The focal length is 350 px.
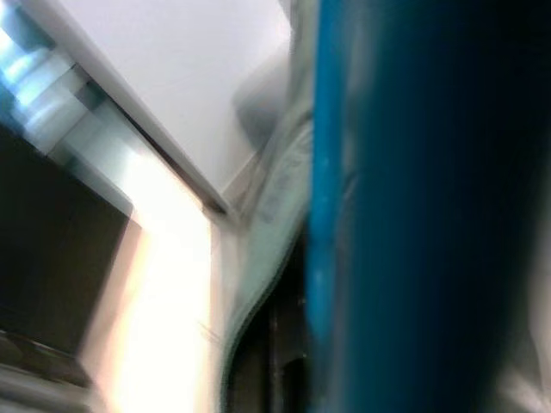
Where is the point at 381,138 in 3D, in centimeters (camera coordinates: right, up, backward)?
(3.4, 1.9, -10.9)

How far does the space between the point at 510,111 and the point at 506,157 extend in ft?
0.048

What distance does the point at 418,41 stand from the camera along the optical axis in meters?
0.108

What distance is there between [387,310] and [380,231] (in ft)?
0.079

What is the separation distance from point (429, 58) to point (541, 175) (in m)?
0.060

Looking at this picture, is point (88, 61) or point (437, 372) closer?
point (437, 372)

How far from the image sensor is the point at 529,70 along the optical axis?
0.112 m

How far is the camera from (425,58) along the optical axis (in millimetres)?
107

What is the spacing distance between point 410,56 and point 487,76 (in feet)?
0.084

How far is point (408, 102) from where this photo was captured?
0.108m

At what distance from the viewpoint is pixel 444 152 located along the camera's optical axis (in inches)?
4.21

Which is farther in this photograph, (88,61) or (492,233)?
(88,61)

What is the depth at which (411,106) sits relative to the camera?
4.24 inches

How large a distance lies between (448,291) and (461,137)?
4.8cm

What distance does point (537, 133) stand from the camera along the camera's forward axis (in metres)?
0.116

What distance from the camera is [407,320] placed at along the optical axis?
104 mm

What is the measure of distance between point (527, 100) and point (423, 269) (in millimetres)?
66

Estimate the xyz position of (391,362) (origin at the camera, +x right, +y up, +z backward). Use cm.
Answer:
(3.4, -4.8, -10.2)

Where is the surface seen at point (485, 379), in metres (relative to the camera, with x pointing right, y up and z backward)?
(0.066, -0.056, -0.108)

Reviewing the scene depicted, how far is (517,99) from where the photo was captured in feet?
0.369

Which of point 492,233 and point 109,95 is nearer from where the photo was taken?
point 492,233
